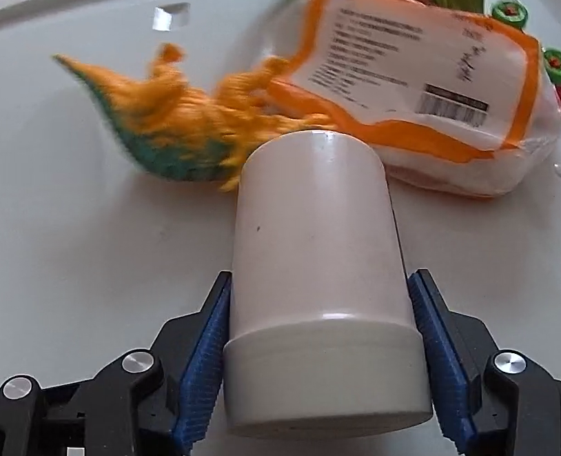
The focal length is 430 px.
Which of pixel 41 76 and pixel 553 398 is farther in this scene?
pixel 41 76

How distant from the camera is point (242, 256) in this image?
105mm

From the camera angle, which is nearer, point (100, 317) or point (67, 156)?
point (100, 317)

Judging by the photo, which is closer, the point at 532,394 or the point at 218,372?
the point at 532,394

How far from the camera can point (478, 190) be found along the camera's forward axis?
0.148 meters

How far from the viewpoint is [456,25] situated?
0.142 metres

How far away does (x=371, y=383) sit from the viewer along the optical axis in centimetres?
7.4

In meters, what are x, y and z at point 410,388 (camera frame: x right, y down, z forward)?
(0.025, 0.032, 0.076)

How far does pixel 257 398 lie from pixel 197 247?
81mm

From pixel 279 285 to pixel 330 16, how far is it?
13.3cm

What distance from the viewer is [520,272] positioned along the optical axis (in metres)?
0.140

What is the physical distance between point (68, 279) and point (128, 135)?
0.058m

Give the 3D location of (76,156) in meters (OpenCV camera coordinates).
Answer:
(-0.093, -0.029, 0.173)

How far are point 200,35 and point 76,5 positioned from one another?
113mm

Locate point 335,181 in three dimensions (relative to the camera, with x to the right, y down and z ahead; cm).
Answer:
(1.4, -1.2, 10.5)

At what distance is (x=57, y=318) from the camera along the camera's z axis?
13.7 cm

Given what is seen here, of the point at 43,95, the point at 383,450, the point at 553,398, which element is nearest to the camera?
the point at 553,398

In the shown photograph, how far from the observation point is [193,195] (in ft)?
0.531

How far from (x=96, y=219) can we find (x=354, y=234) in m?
0.109

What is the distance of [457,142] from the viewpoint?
144mm

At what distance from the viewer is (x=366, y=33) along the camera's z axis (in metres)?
0.163

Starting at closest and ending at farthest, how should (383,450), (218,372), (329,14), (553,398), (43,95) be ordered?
(553,398)
(218,372)
(383,450)
(329,14)
(43,95)
